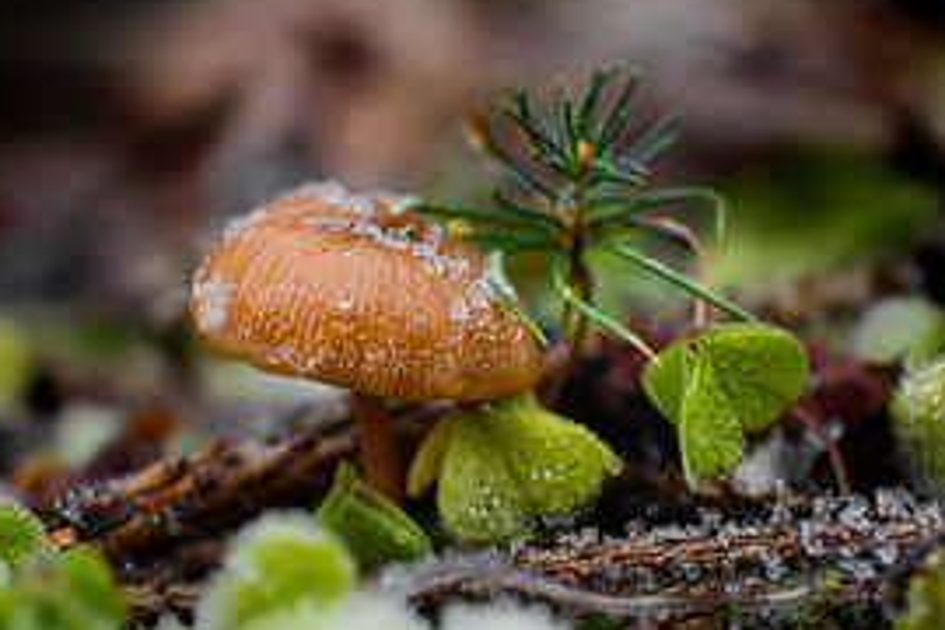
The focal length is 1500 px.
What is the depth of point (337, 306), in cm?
11.7
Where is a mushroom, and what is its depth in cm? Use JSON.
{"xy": [362, 309], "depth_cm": 11.7}
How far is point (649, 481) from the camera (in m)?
0.135
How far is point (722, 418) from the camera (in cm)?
12.2
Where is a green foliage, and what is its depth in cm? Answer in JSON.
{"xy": [579, 194], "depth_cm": 13.0}
